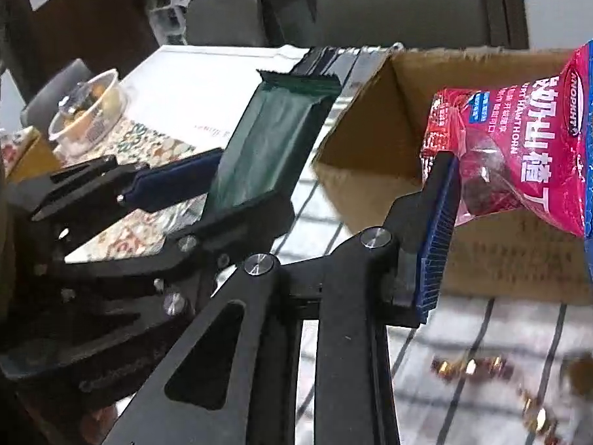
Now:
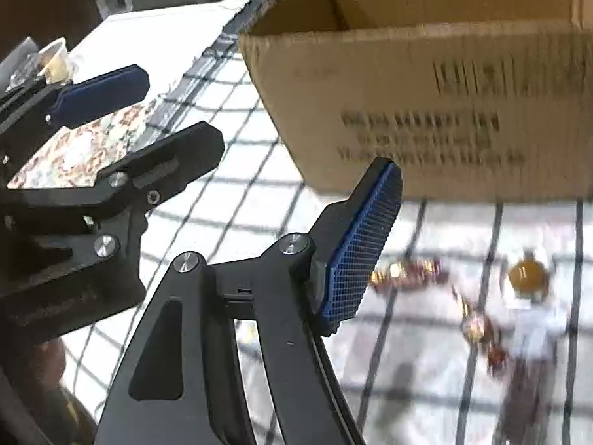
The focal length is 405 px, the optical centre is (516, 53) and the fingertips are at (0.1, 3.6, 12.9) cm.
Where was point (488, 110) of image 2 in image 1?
[563, 249]
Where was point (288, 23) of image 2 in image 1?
[360, 135]
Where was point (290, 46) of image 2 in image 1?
[367, 181]
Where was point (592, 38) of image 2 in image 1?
out of view
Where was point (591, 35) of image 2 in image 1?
out of view
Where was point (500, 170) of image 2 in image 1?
[568, 284]
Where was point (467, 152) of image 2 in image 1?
[539, 273]
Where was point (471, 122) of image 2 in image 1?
[546, 255]
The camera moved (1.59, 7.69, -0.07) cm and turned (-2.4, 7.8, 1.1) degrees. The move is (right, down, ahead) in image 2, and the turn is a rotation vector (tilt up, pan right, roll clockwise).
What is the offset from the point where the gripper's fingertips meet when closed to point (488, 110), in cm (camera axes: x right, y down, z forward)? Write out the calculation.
In image 1: (563, 249)
Lens distortion: too large to triangulate
Depth ≈ 23.5 cm
Right of the camera = (x - centre x) * depth / focal length = (488 - 516) * 23.5 / 405 = -1.6 cm
Down from the camera = (y - centre y) * depth / focal length = (110 - 53) * 23.5 / 405 = 3.3 cm
Offset = (right, down, depth) - fingertips = (-1.6, 3.3, 23.5) - (0.1, 3.6, 12.9) = (-1.7, -0.3, 10.6) cm
Would closing now pinch that exact spot? no
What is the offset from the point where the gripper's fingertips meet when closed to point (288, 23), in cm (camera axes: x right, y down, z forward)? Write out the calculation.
In image 1: (360, 135)
Lens distortion: too large to triangulate
Depth ≈ 28.2 cm
Right of the camera ≈ -17.9 cm
Down from the camera ≈ -2.4 cm
Offset = (right, down, depth) - fingertips = (-17.9, -2.4, 28.2) - (0.1, 3.6, 12.9) = (-18.0, -6.0, 15.3) cm
Would closing now pinch that exact spot? no
